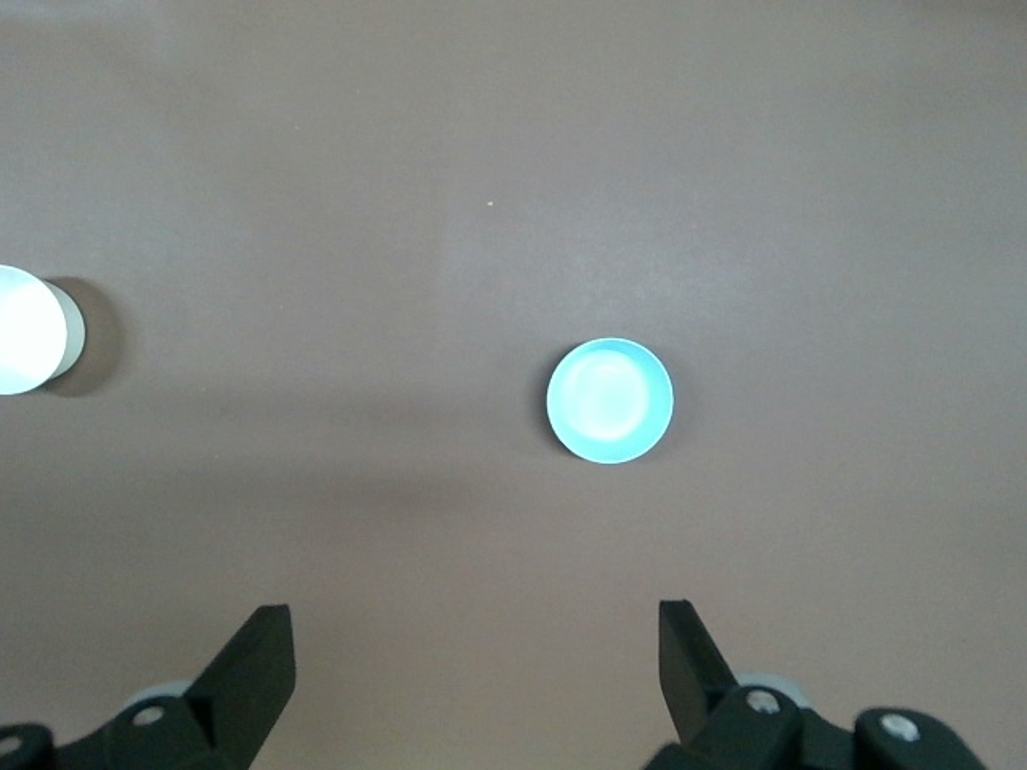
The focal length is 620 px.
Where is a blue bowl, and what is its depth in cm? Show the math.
Location: (608, 403)
Edge pixels: (546, 401), (673, 401)
Size in the image = 673 - 546 = 127 px
True size ≈ 12.2 cm
Distance from the camera = focal length · true size / size in the image = 620 · 12.2 / 127 = 59.6 cm
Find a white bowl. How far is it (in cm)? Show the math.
Location: (24, 331)
Edge pixels: (43, 281), (43, 384)
Size in the image = 384 - 281 = 103 px
True size ≈ 9.7 cm
Distance from the camera = focal length · true size / size in the image = 620 · 9.7 / 103 = 58.4 cm
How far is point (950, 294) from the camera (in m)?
0.613
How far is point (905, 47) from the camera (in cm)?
58.9
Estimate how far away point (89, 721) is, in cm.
65.6
